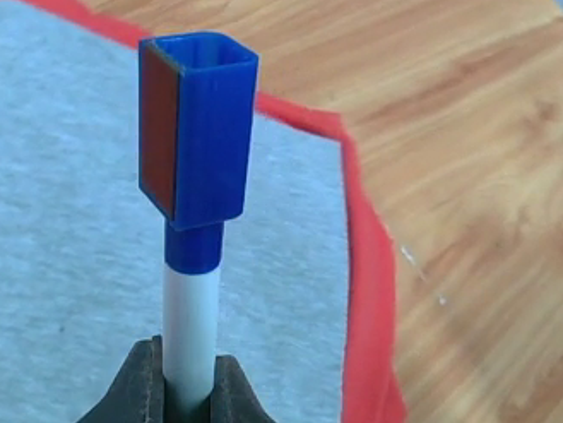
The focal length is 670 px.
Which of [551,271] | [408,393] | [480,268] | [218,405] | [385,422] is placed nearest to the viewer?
[218,405]

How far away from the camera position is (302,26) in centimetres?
42.8

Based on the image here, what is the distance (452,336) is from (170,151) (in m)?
0.322

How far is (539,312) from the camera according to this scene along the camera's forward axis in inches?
16.68

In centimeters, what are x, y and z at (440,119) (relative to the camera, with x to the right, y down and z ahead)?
(10.0, -5.8, 45.4)

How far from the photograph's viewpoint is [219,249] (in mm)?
103

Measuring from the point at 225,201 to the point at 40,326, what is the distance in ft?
0.554

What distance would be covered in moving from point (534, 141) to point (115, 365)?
358 mm

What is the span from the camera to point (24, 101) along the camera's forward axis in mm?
270

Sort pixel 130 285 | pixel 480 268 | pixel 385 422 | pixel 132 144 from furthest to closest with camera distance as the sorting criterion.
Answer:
1. pixel 480 268
2. pixel 385 422
3. pixel 132 144
4. pixel 130 285

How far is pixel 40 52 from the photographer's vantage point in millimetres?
281

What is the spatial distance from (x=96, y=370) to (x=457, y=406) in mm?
208

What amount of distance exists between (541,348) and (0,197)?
0.320 m

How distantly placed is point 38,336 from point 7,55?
120 mm

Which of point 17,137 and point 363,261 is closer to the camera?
point 17,137

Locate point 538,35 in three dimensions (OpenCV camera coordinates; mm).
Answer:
(192, -132, 551)

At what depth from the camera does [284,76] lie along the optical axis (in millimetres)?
403

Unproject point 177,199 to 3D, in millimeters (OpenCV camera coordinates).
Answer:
(-15, -2, 92)

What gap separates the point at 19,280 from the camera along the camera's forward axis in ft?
0.785

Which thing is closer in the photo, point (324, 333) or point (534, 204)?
point (324, 333)

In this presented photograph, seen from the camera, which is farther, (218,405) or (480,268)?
(480,268)

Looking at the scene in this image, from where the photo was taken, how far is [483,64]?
1.645 ft

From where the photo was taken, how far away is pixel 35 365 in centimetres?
23.2
